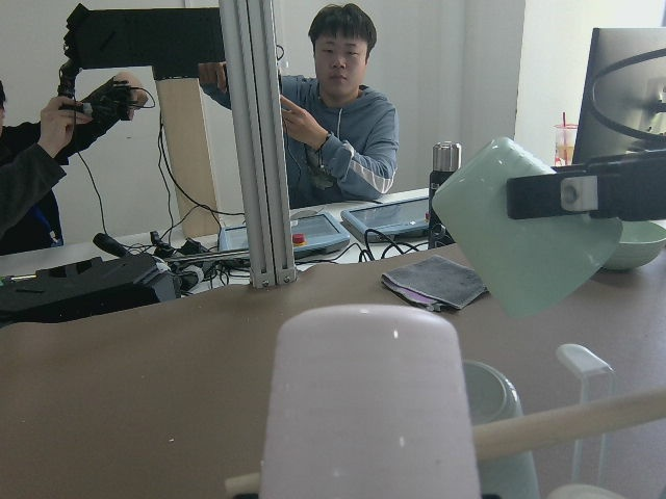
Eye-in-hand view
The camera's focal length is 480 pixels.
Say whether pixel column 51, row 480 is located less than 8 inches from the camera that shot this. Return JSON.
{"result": false}
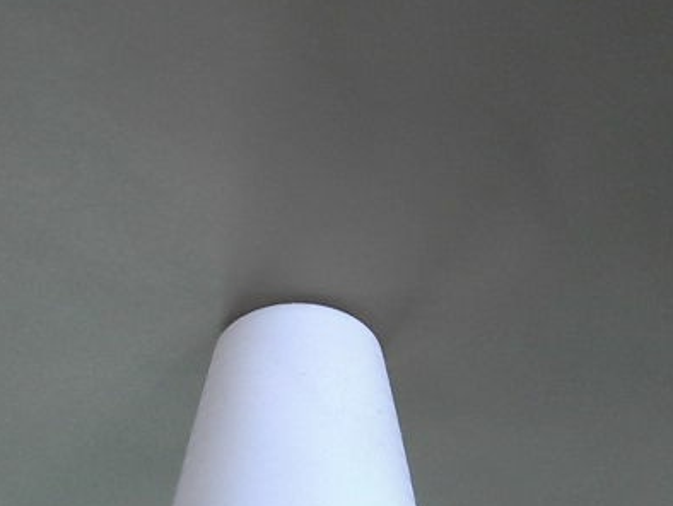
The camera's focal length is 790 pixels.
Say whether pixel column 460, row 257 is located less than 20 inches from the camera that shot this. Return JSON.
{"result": true}
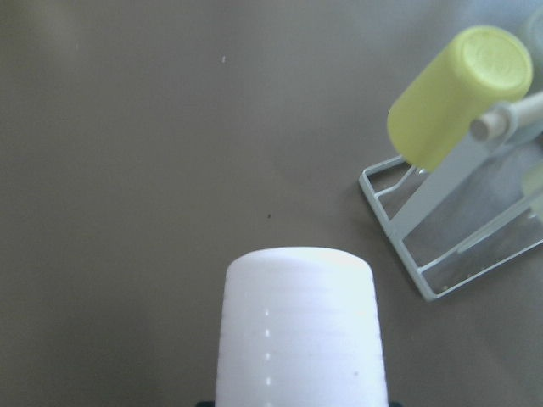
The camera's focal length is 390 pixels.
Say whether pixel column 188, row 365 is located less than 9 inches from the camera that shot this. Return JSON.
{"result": false}
